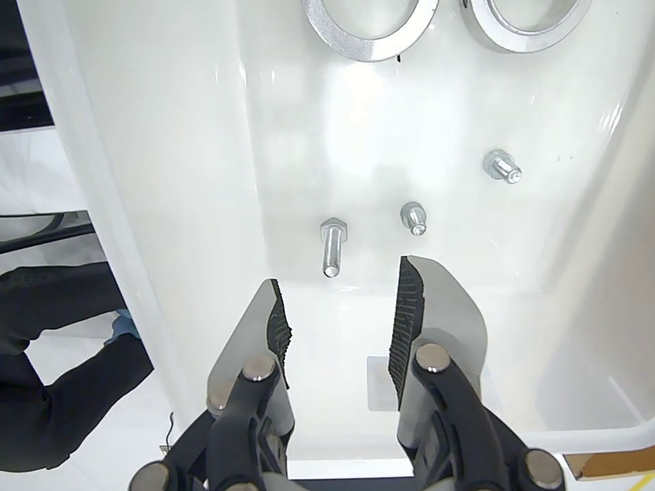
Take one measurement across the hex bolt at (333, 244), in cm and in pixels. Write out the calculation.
Physical span ≈ 3.1 cm
Opposite edges: (333, 217), (333, 277)
Span in pixels = 277 - 217 = 60 px
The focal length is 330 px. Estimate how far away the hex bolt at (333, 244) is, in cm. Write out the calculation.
Depth = focal length × physical span / span in pixels = 330 × 3.1 / 60 = 17.1 cm
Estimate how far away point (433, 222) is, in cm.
17.7
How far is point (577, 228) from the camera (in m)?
0.179
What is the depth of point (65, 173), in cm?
48.3
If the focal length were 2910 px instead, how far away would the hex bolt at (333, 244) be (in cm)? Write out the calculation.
Depth = focal length × physical span / span in pixels = 2910 × 3.1 / 60 = 150.3 cm
